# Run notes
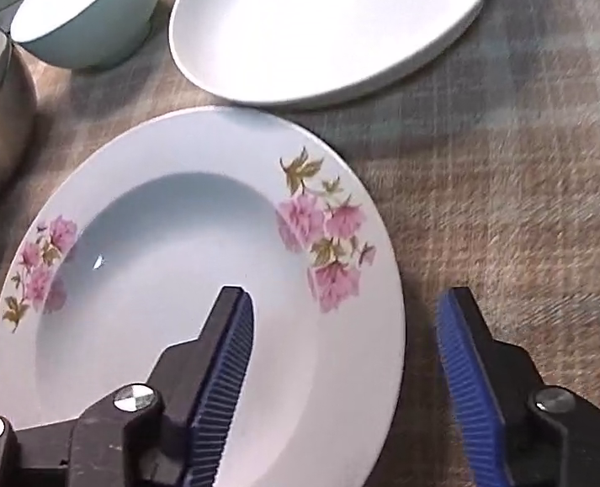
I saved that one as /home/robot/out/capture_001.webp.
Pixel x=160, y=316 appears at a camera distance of 0.22 m.
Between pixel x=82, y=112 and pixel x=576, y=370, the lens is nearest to pixel x=576, y=370.
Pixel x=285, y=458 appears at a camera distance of 0.16 m.
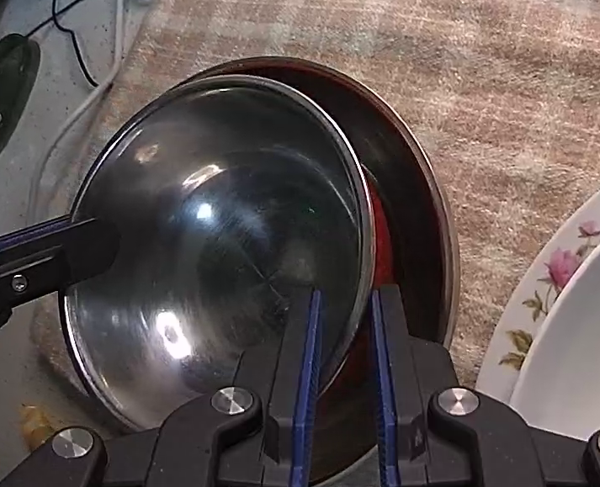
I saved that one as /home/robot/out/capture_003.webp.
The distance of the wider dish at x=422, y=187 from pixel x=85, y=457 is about 0.10 m.
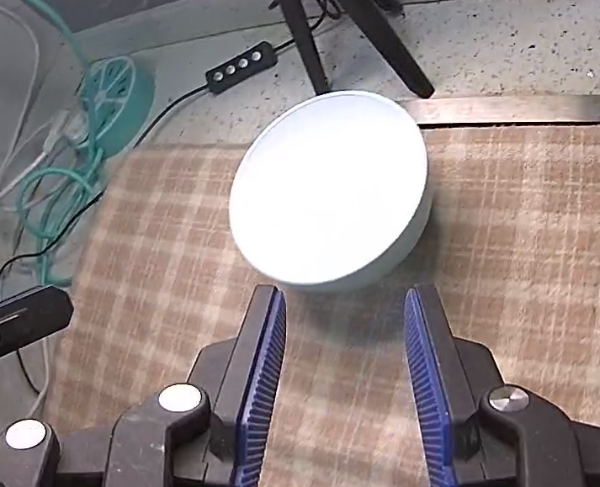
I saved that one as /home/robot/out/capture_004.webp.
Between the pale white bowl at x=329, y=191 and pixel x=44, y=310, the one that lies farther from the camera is the pale white bowl at x=329, y=191.
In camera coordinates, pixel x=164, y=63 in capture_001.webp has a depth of 0.30 m.
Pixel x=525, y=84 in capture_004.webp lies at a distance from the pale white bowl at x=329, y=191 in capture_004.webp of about 0.17 m.
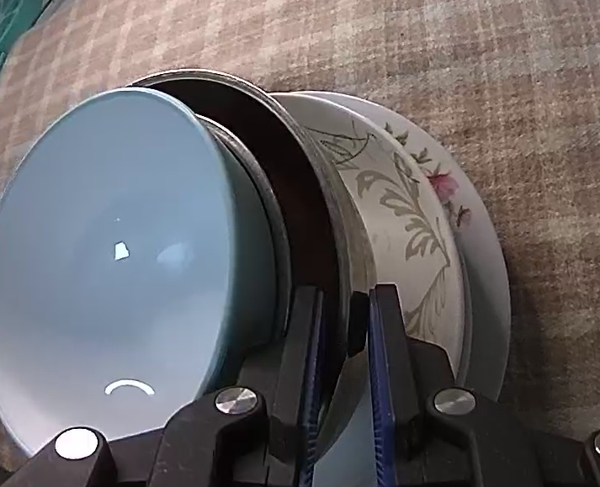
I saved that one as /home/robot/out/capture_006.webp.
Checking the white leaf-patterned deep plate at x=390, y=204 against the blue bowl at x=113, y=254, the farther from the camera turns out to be the white leaf-patterned deep plate.
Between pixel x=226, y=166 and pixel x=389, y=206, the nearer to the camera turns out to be pixel x=226, y=166.
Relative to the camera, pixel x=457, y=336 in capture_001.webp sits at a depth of 0.10 m.
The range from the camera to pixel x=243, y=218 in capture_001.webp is 0.21 m.
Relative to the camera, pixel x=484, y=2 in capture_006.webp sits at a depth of 0.22 m.
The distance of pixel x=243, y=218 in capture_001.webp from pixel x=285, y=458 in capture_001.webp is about 0.10 m.
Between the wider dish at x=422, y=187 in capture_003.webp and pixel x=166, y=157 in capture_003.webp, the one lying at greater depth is pixel x=166, y=157 in capture_003.webp.
